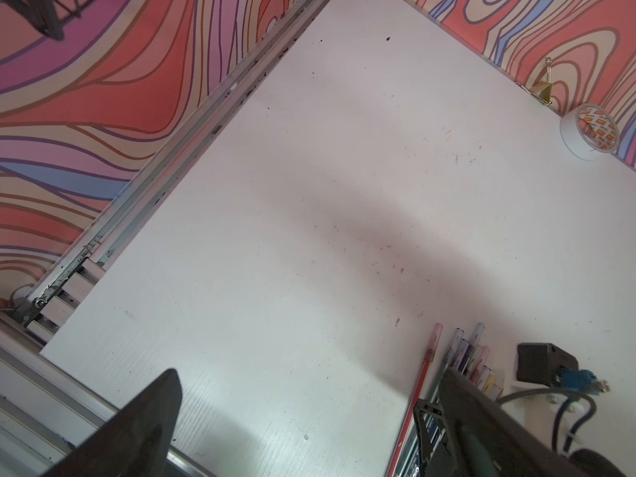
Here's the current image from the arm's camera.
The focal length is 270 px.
depth separation the spot at pixel (335, 389) to the spot at pixel (548, 157) (cm): 15.2
depth separation the spot at pixel (74, 141) to the spot at pixel (434, 299) (cm): 11.1
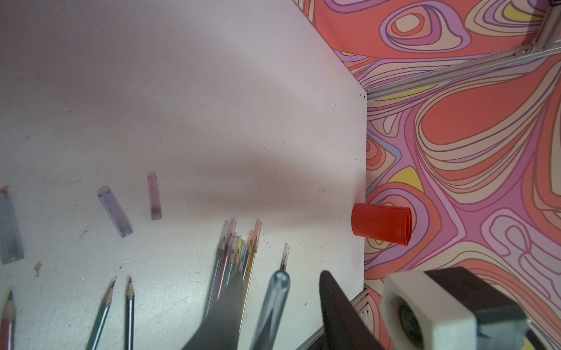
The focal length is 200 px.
depth separation the spot at pixel (391, 310) to the spot at pixel (98, 99) (cm): 8.6
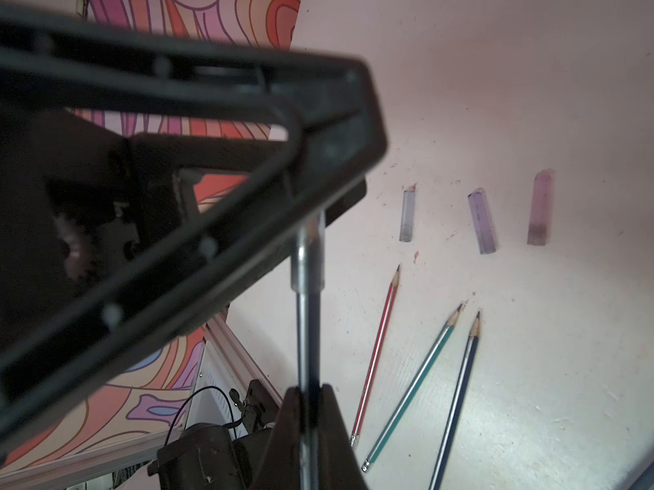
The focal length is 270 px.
depth separation the spot at pixel (574, 318) to the spot at pixel (486, 83) (cm): 5.9
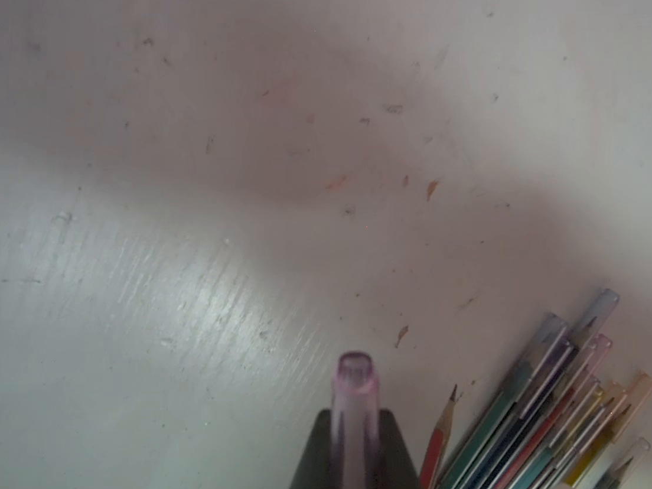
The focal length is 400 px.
depth separation the spot at pixel (44, 187) to the spot at pixel (564, 316) (cm): 8.7
